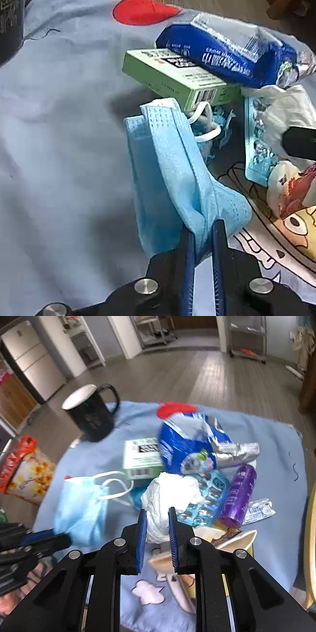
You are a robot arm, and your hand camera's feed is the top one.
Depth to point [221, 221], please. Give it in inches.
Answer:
I'd say 5 in.
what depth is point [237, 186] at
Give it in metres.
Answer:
Point [237, 186] sits about 0.25 m away.
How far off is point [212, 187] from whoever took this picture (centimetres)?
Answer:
It's about 12 cm away.
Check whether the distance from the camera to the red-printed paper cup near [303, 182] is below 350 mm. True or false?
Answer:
true
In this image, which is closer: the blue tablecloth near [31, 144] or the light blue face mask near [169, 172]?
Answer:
That's the light blue face mask.
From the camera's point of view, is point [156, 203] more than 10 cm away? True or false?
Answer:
true
